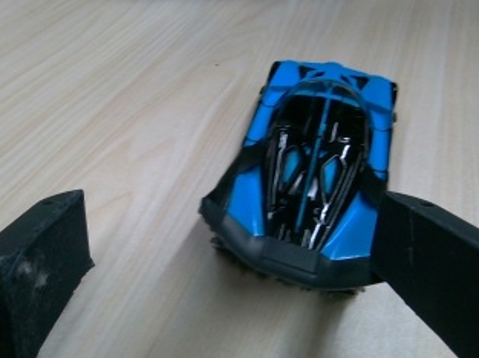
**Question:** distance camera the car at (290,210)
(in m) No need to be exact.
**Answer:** 0.12 m

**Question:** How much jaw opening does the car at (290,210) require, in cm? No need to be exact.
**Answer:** 6 cm

